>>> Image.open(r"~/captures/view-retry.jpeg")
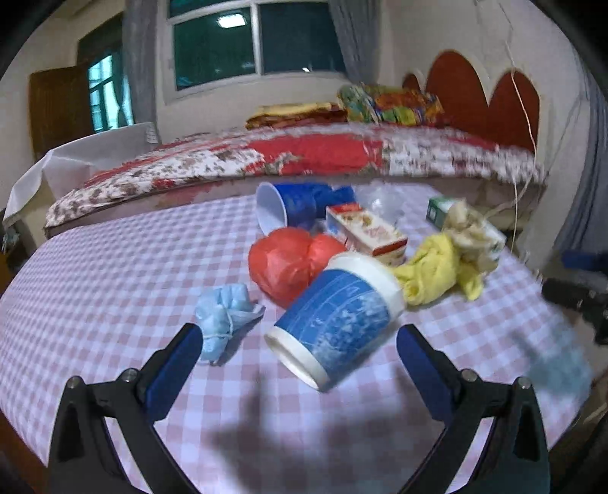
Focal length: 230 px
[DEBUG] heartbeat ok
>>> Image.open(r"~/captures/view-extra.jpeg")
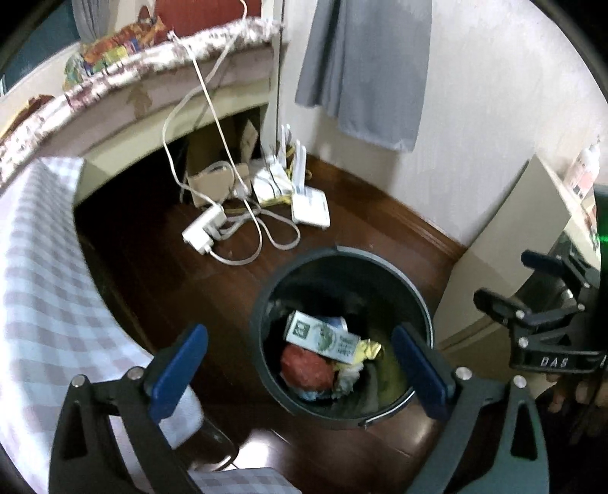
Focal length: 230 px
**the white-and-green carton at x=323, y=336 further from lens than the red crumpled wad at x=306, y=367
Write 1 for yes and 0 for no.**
1

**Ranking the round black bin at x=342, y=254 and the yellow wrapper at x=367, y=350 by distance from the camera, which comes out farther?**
The yellow wrapper.

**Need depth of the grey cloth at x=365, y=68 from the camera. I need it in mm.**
305 mm.

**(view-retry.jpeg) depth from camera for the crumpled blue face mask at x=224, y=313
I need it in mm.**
177 mm.

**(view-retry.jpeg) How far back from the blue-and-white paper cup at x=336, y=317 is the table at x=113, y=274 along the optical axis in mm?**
143 mm.

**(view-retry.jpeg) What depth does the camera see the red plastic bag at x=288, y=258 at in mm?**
206 mm.

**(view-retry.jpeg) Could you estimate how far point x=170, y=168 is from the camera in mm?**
470 mm.

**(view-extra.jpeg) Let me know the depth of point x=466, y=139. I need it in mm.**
399 mm.

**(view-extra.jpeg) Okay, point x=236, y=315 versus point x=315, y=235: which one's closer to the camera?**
Point x=236, y=315.

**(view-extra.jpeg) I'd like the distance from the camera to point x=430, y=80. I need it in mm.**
360 mm.

